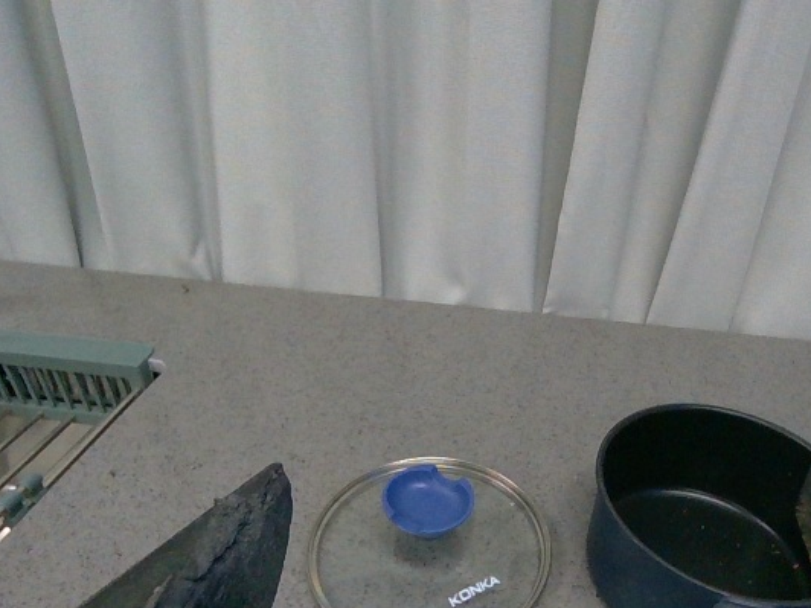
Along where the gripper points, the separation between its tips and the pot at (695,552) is 23.8cm.
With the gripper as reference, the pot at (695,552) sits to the right.
